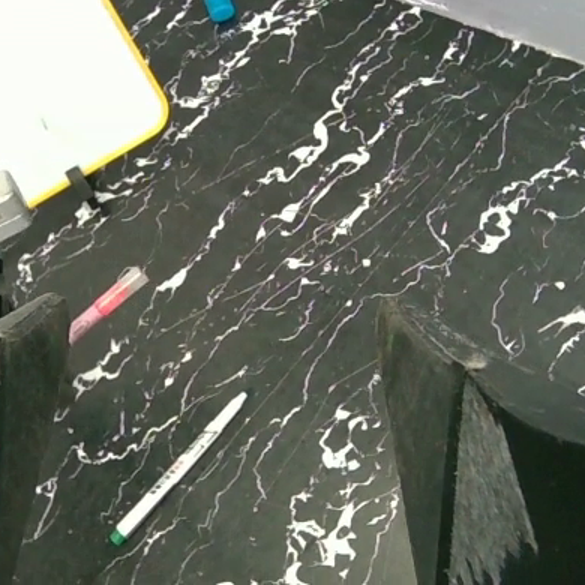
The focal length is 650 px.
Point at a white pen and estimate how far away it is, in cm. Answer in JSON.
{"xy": [194, 453], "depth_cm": 44.3}
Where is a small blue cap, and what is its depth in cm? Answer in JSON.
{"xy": [219, 8], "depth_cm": 67.8}
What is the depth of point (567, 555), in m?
0.064
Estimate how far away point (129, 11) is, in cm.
73.8
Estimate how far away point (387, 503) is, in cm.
40.4
